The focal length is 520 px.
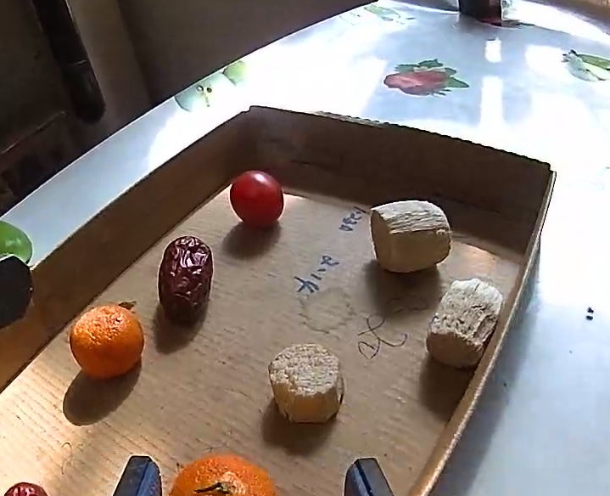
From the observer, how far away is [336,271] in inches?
10.07

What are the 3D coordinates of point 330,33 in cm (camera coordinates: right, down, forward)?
(3.2, -23.4, 53.4)

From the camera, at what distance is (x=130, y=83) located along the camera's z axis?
190.3cm

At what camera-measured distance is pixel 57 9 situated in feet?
5.123

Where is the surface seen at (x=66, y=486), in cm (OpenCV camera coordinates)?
(-9.6, 9.5, 17.9)

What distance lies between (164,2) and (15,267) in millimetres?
1938

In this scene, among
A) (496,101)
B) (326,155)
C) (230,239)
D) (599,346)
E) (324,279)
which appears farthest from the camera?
(496,101)

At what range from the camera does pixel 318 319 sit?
23.3cm

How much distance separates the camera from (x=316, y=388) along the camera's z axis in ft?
0.603

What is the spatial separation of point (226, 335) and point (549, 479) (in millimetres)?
151

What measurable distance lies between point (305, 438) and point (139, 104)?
6.621 ft

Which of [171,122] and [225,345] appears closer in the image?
[225,345]

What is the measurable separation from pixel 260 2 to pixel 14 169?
0.931 m

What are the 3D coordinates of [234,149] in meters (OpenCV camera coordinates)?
(-0.046, -0.066, 0.344)

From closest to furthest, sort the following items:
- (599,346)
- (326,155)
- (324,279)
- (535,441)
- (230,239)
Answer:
(535,441), (599,346), (324,279), (230,239), (326,155)

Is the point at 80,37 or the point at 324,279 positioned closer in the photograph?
the point at 324,279

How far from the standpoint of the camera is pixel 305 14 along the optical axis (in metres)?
1.511

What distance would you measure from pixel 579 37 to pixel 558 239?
417 millimetres

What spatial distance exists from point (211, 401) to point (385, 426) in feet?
0.236

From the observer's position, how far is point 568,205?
0.283 metres

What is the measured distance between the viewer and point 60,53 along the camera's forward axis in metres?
1.671

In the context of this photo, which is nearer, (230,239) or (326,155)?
(230,239)

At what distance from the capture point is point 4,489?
0.179 meters
